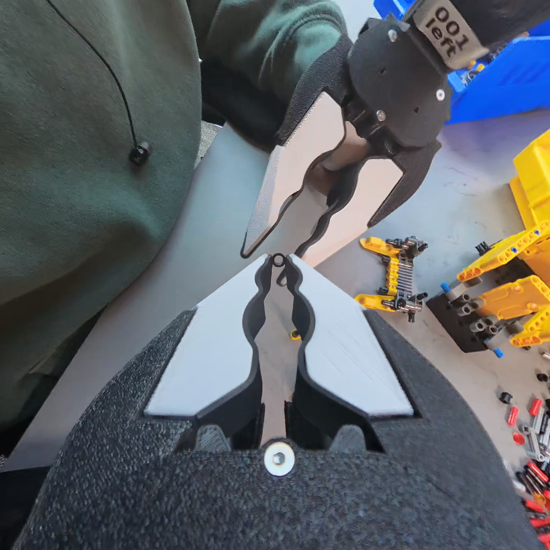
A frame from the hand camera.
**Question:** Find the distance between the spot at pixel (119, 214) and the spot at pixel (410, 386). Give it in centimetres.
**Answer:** 20.6 cm

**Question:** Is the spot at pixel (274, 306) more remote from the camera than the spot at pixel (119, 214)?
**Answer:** yes

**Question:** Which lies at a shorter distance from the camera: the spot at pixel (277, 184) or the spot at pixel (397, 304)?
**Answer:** the spot at pixel (277, 184)

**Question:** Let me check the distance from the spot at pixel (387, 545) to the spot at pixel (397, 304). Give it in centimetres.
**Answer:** 21.8 cm

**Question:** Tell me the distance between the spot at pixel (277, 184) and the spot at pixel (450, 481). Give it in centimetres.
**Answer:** 14.0 cm

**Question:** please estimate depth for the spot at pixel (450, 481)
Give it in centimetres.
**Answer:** 5.0 cm

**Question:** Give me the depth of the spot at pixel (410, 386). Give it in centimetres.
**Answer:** 6.8 cm

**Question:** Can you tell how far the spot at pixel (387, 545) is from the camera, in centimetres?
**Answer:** 4.0 cm

